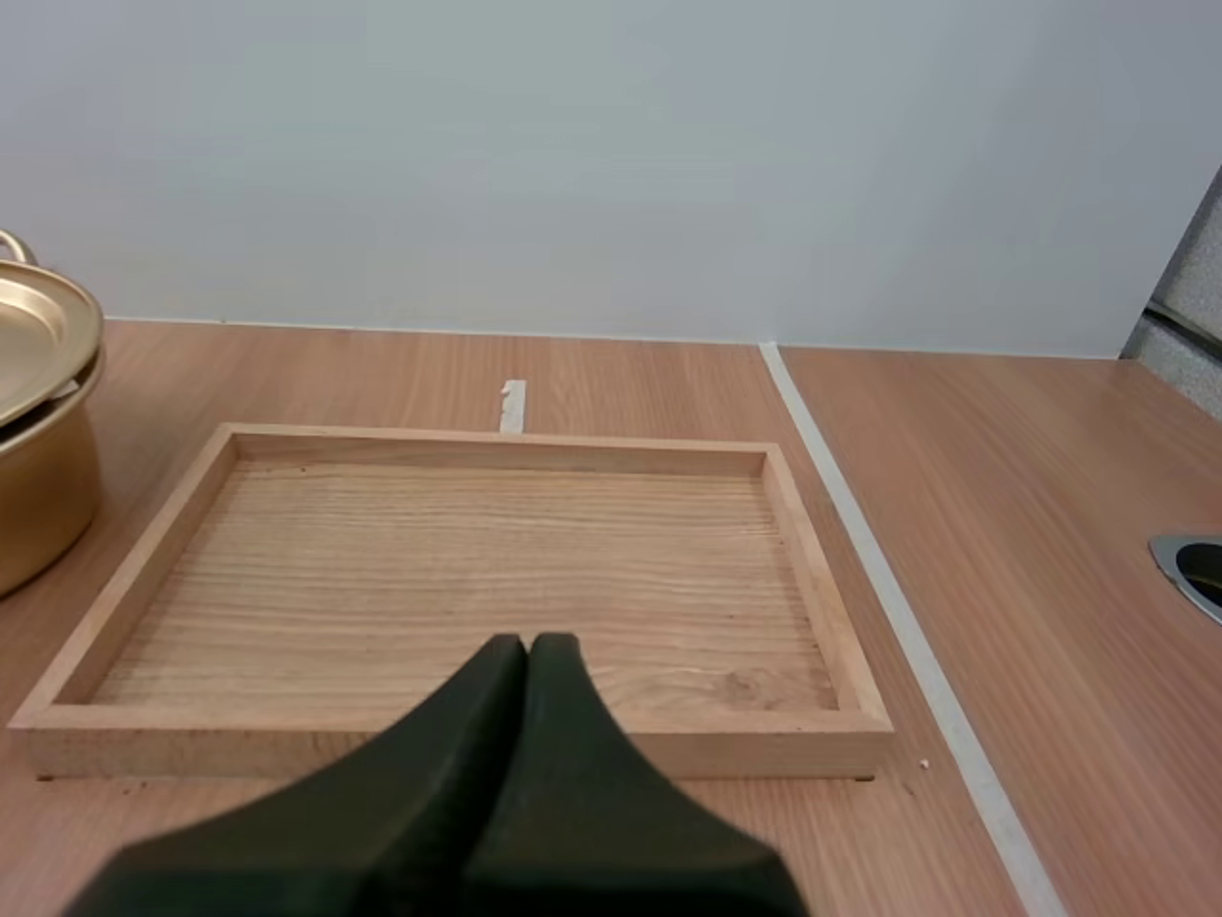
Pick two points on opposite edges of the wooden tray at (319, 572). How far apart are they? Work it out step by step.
Physical size ≈ 26.0 cm
Opposite edges: (98, 599), (841, 601)
Size in pixels = √((841 − 98)² + (601 − 599)²) = 743 px
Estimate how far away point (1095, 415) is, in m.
0.455
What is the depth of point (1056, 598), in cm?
31.9
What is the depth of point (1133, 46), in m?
0.408
